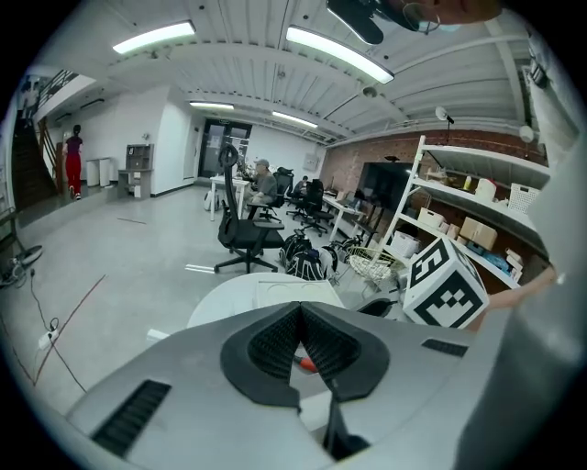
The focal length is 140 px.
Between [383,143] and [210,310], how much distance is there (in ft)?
11.647

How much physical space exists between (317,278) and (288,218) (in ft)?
7.409

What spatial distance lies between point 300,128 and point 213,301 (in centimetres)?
481.4

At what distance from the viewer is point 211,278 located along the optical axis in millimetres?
1144

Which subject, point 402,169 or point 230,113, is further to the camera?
point 230,113

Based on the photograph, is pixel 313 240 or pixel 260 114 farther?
pixel 260 114

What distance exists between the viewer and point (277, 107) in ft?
8.987

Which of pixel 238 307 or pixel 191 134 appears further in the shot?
pixel 191 134

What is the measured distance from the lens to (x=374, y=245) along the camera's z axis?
2.259 meters

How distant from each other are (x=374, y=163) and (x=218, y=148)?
4.819 m

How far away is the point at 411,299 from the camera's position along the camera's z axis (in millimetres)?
98

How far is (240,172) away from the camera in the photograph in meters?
2.905

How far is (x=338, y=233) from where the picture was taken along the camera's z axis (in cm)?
323.0

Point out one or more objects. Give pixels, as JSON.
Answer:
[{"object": "red screwdriver", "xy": [308, 365]}]

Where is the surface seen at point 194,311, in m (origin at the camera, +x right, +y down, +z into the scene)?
(-0.270, 0.207, 0.291)

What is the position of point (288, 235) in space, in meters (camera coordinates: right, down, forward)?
(-0.134, 0.025, 2.404)

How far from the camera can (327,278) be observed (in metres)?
1.411

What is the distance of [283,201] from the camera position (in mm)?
2620
